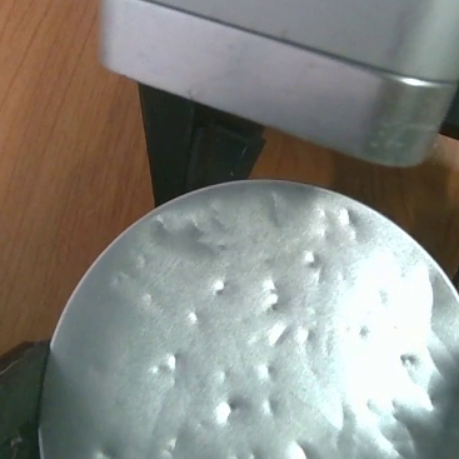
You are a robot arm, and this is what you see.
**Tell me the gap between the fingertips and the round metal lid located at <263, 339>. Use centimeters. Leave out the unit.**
0.8

